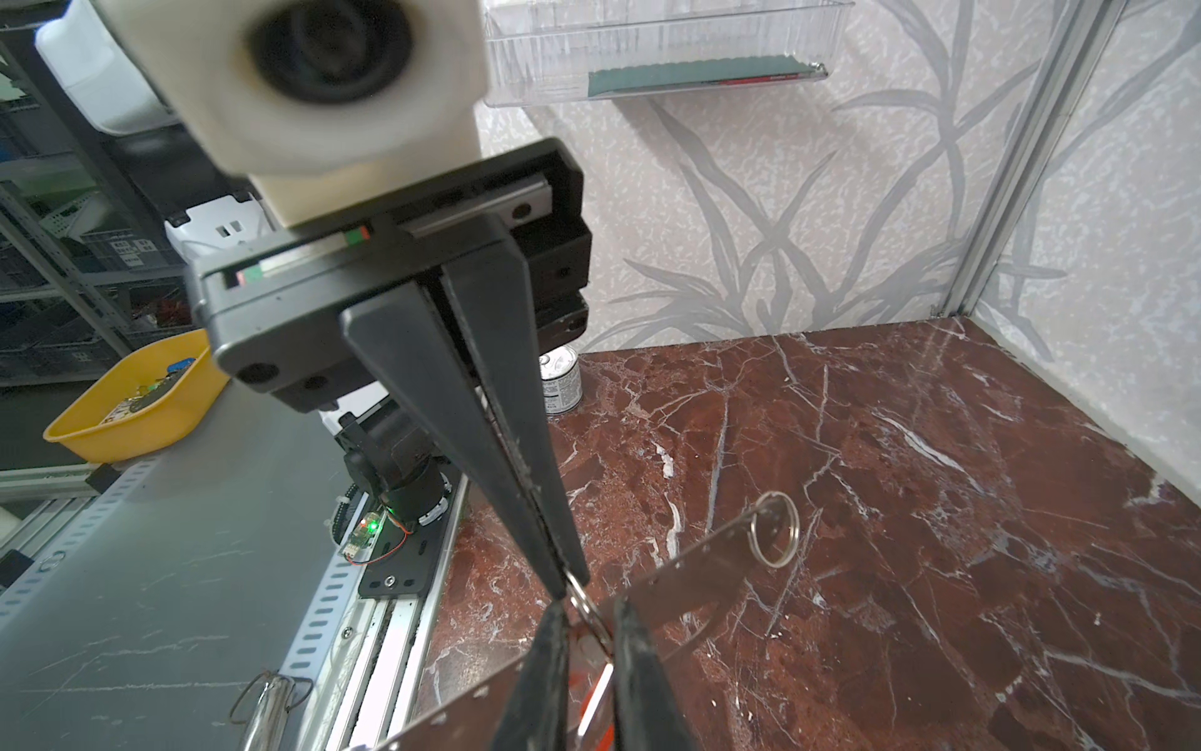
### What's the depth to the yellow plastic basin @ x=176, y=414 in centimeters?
60.7

